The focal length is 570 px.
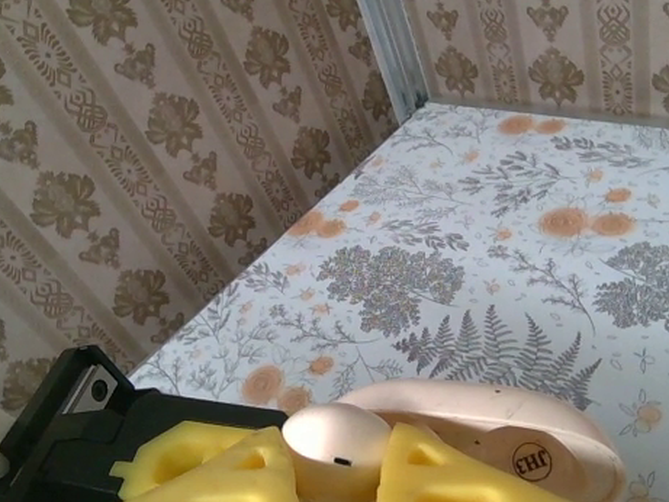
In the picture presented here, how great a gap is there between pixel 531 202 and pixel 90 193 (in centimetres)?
44.1

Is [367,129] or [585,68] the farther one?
[367,129]

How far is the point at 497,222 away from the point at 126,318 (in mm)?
416

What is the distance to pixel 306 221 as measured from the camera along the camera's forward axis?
0.663 metres

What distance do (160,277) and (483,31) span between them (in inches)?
19.15

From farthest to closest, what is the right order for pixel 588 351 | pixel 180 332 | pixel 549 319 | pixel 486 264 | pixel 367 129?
pixel 367 129 → pixel 180 332 → pixel 486 264 → pixel 549 319 → pixel 588 351

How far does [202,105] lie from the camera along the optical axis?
631 mm

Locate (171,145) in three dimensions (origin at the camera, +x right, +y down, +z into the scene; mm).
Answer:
(-179, -116, 620)

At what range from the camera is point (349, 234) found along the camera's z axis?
2.014ft

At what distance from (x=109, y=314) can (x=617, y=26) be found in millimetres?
615

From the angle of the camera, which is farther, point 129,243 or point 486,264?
point 129,243

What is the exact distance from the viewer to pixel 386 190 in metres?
0.649

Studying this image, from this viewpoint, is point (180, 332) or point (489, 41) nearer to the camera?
point (180, 332)

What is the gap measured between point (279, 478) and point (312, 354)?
435 millimetres

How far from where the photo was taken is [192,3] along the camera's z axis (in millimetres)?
591

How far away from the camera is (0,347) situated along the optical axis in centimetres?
55.8

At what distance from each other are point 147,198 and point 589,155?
465mm

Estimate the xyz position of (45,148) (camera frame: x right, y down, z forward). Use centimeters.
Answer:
(-27.8, -9.8, 53.7)

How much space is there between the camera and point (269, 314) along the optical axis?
1.856 ft

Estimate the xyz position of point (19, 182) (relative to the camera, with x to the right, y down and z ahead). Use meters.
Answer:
(-0.298, -0.065, 0.529)

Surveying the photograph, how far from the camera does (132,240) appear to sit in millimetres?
620

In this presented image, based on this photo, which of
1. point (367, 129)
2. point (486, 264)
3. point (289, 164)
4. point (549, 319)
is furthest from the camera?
point (367, 129)

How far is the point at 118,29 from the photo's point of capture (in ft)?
1.806
